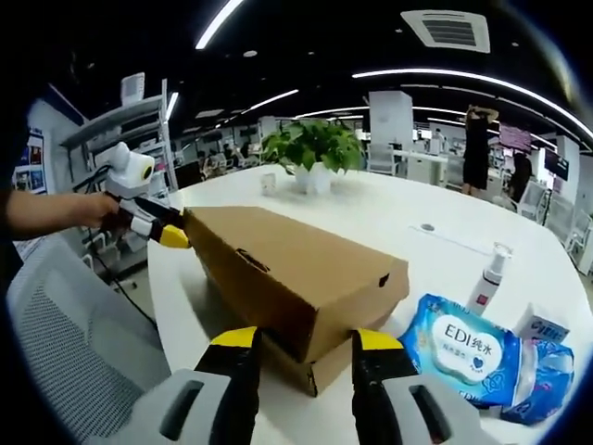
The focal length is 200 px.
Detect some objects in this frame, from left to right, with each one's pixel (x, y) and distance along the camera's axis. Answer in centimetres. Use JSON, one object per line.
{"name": "green potted plant", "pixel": [310, 151], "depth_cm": 59.6}
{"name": "gray mesh chair", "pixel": [380, 159], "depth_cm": 299.8}
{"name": "gray mesh chair", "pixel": [455, 164], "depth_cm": 214.2}

